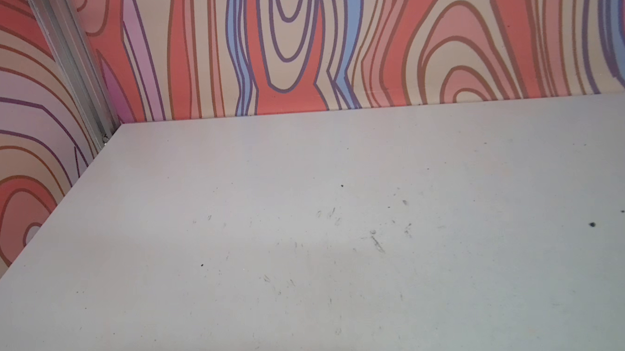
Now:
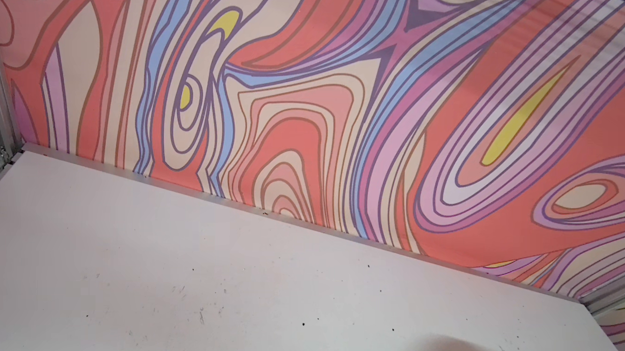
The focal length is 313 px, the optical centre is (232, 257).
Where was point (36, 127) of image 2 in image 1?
[129, 100]
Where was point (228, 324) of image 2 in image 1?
[430, 246]
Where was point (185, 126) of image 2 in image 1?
[289, 15]
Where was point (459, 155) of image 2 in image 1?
out of view
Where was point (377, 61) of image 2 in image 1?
out of view
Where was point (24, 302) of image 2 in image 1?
[124, 261]
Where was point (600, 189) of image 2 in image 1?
out of view
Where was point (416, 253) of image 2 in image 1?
out of view
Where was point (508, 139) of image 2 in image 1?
out of view
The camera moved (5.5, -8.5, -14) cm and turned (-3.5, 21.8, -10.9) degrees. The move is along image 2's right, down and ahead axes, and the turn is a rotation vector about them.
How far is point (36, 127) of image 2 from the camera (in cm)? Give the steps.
Same point in image 1: (129, 100)
Lens distortion: small, but non-square pixels can throw off triangulation
Estimated depth ~ 50.4 cm
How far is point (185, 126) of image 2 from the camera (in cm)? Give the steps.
Same point in image 1: (289, 15)
Lens distortion: small, but non-square pixels can throw off triangulation
Estimated depth ~ 49.0 cm
